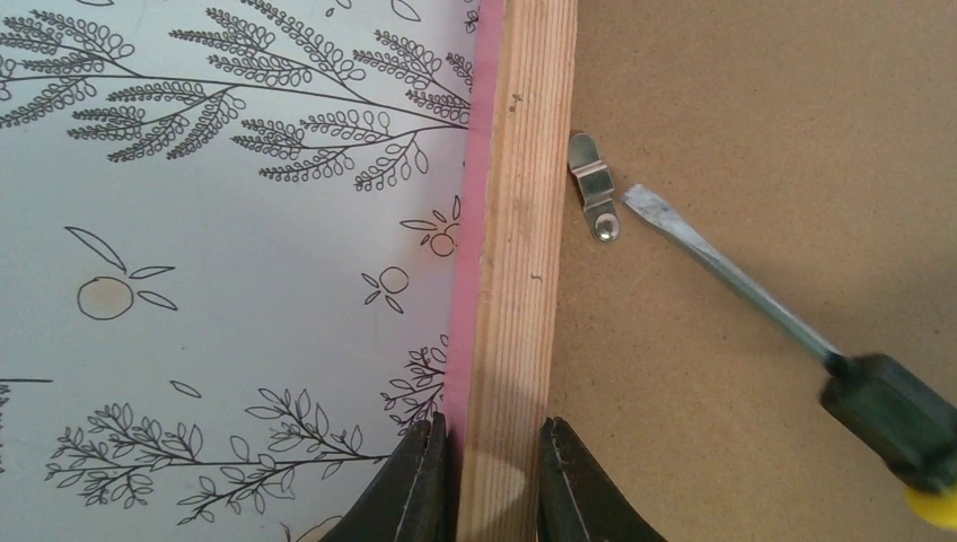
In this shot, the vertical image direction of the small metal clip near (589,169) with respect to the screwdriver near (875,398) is up.
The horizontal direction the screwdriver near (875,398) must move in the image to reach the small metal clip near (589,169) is left.
